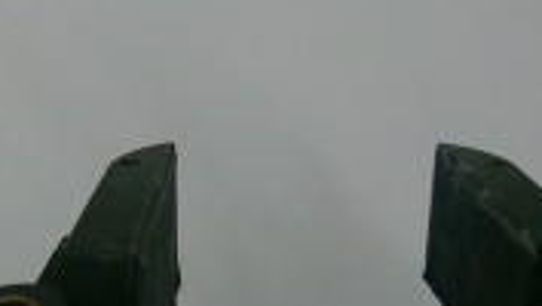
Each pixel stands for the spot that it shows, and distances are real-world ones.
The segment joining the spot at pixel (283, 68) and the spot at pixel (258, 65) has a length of 0.009 meters.
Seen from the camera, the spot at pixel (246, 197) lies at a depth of 0.209 meters.
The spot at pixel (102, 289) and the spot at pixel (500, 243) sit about 0.047 meters from each other.
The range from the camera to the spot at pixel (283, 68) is 0.237 meters.
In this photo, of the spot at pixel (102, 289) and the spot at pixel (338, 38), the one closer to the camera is the spot at pixel (102, 289).
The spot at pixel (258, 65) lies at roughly 0.236 meters from the camera.
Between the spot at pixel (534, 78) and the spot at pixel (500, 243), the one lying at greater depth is the spot at pixel (534, 78).
